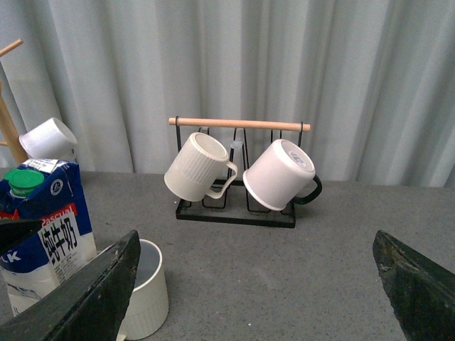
Measure the gap from the fingertips to the green cap.
[A] 0.26m
[B] 0.16m
[A]
